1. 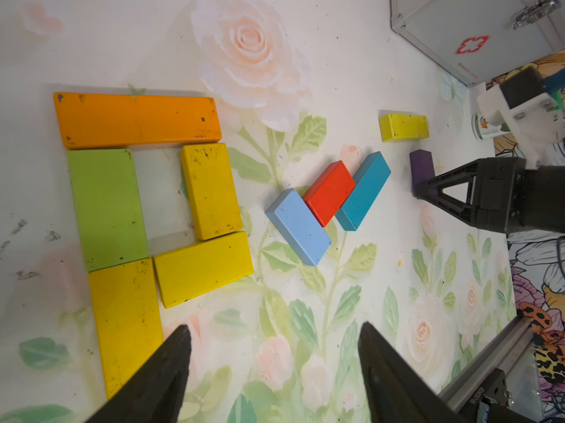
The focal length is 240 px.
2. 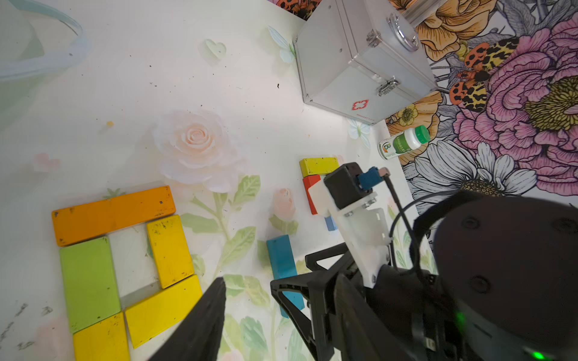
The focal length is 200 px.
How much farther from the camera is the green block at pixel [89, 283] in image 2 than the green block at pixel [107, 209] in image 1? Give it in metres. 0.036m
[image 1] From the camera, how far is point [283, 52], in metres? Roughly 0.220m
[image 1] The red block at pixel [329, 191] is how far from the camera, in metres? Roughly 0.219m
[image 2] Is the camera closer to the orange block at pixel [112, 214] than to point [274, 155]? Yes
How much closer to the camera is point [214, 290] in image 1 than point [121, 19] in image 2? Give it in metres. 0.087m
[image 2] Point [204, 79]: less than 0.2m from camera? No
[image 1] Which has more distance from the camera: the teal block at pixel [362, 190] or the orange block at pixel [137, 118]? The teal block
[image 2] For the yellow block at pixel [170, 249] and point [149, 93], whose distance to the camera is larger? Point [149, 93]
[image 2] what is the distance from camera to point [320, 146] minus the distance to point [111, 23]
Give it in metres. Roughly 0.156m
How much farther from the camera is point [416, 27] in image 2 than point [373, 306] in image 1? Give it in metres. 0.342m
